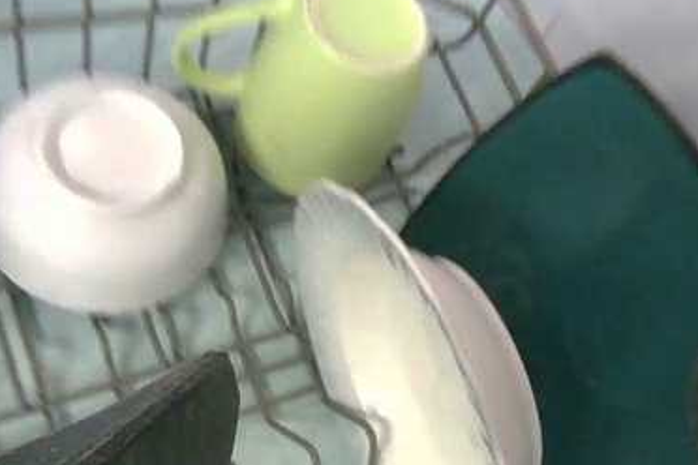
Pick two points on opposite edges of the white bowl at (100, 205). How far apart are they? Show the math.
Actual size ≈ 10.3 cm
Edges: (99, 75), (99, 314)
Size in pixels = 314 − 75 = 239 px
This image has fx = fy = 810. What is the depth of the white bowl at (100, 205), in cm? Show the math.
Distance = focal length × actual size ÷ size in pixels = 810 × 10.3 ÷ 239 = 34.9 cm
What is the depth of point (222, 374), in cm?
14.2
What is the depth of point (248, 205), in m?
0.413
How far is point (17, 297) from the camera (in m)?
0.354
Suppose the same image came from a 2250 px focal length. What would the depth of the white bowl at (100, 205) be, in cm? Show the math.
Distance = focal length × actual size ÷ size in pixels = 2250 × 10.3 ÷ 239 = 97.0 cm
